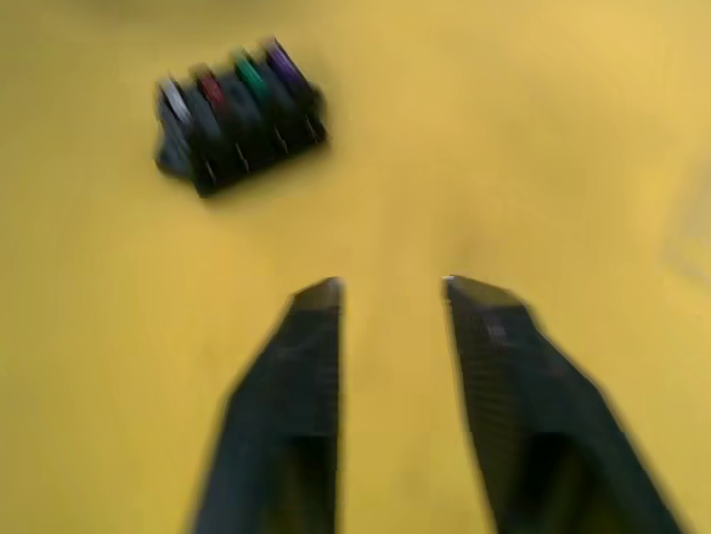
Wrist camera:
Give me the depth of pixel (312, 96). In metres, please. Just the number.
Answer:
0.205
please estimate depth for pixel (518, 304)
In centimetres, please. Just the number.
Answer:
7.8
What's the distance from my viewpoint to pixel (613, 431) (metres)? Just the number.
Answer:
0.063
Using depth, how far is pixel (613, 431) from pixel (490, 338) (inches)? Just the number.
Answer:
0.8
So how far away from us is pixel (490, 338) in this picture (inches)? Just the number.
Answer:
2.9
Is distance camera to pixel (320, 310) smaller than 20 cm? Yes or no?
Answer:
yes
